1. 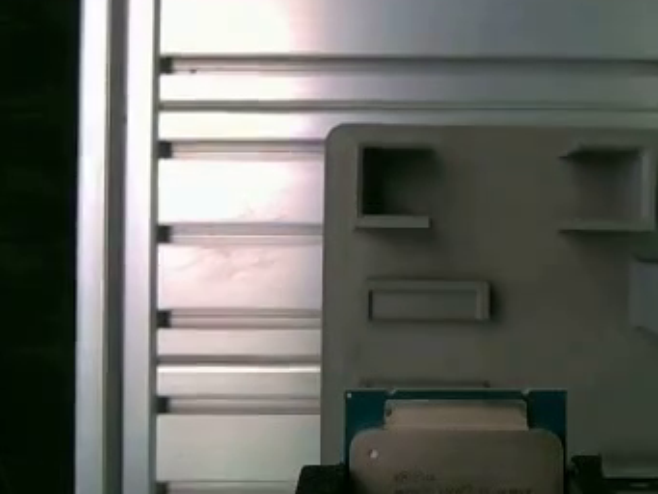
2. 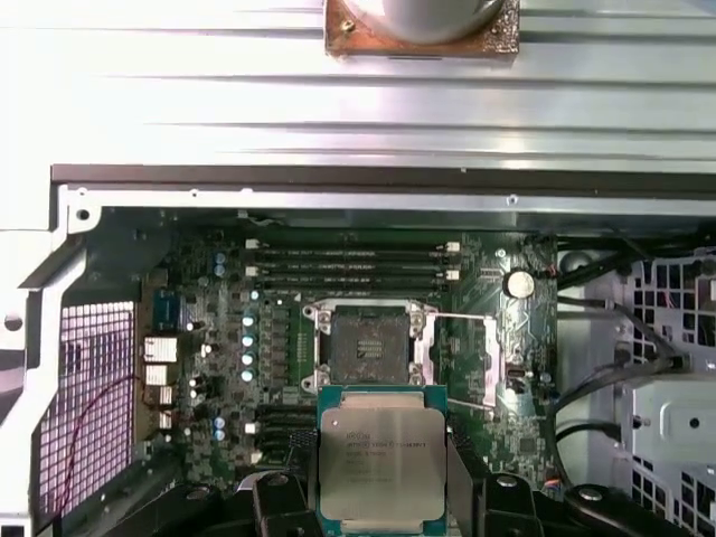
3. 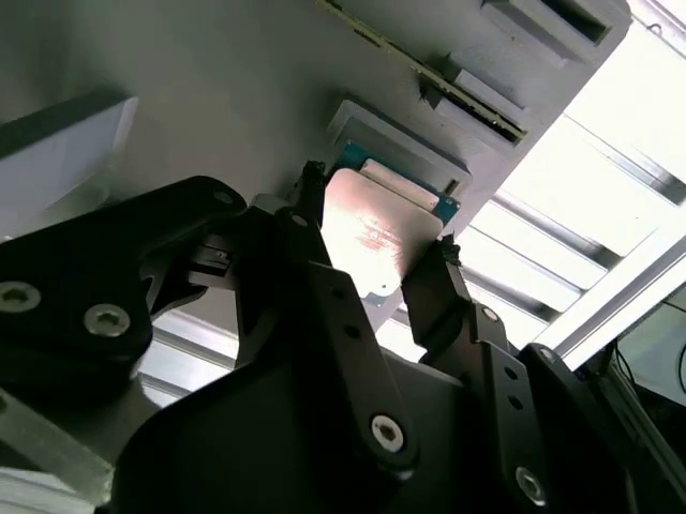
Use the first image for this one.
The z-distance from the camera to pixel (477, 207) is 14 inches.
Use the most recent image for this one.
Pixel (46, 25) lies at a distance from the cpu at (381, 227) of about 5 inches.
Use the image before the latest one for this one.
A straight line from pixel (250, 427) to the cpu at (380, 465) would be 8 inches long.
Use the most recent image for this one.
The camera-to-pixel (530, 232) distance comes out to 8 inches.
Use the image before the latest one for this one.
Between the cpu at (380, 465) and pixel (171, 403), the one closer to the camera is the cpu at (380, 465).
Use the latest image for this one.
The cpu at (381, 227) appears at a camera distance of 6 inches.
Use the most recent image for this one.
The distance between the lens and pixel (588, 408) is 4 inches.
